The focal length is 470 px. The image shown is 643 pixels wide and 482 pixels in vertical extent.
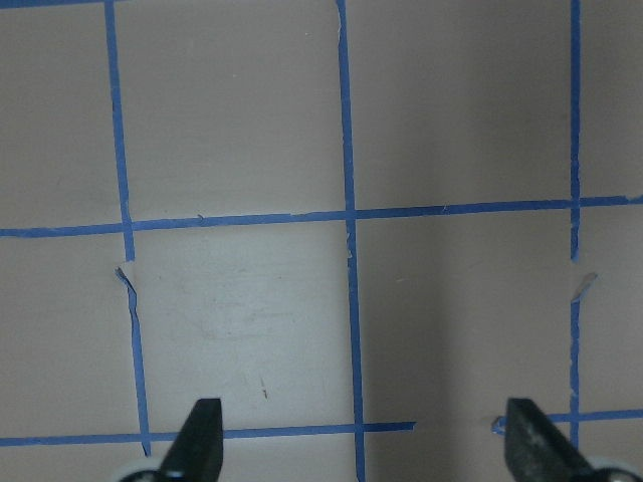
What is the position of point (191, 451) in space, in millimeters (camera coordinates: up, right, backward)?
(-52, -33, -115)

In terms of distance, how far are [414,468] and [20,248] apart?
0.495 m

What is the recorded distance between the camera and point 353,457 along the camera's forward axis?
0.523 metres

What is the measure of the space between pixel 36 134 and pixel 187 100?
16.3 cm

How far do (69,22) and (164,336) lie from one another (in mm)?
343

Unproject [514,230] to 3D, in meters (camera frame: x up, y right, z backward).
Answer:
(0.013, 0.204, -0.499)

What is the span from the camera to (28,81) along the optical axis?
484mm

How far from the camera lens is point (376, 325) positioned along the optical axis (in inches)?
20.02

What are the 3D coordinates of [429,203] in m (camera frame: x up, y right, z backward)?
(0.042, 0.112, -0.496)

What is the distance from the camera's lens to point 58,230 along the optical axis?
1.636 feet

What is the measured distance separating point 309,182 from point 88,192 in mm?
235

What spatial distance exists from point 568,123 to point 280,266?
33.9 centimetres

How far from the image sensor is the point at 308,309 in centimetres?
50.7

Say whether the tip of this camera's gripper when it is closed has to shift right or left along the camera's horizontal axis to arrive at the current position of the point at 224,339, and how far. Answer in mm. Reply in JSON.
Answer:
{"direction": "left", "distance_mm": 121}

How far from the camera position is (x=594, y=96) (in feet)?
1.593

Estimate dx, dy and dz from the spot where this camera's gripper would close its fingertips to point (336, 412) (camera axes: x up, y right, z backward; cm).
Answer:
(-13.1, 0.1, -35.8)

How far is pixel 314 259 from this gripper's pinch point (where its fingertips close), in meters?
0.344

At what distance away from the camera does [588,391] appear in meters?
0.515

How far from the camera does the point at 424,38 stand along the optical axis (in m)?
0.480

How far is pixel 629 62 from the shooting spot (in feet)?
1.582

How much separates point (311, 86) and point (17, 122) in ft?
1.022

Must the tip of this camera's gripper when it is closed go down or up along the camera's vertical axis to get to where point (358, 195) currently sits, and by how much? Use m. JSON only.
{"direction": "up", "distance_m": 0.108}
